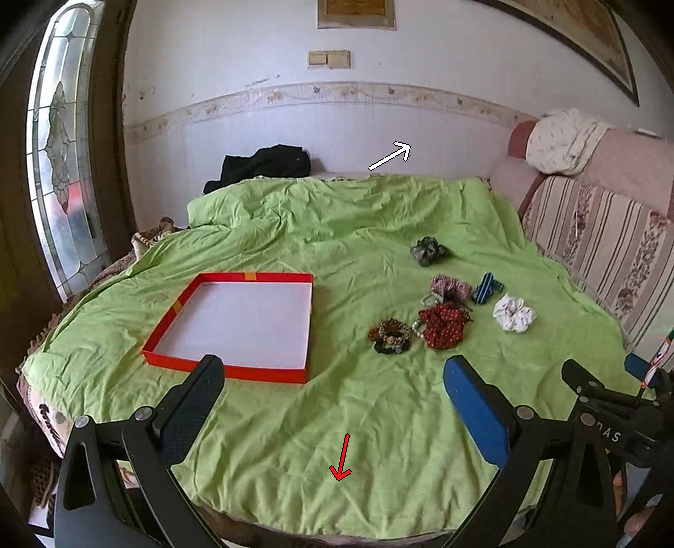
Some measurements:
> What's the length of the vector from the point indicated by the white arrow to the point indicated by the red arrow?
108.6 cm
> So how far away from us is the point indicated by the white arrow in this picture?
92.9 cm
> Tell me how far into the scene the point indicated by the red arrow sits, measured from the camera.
21.4 cm
